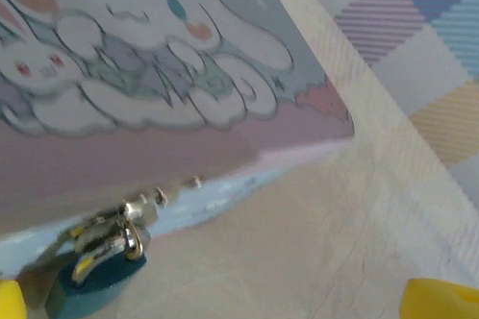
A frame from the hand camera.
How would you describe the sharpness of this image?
Somewhat blurry
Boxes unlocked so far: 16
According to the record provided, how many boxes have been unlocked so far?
According to the record, 16 boxes have been unlocked so far.
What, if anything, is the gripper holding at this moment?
The gripper is not holding anything.
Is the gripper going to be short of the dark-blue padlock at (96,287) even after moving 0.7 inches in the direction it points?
No
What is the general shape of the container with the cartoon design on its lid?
Rectangular box
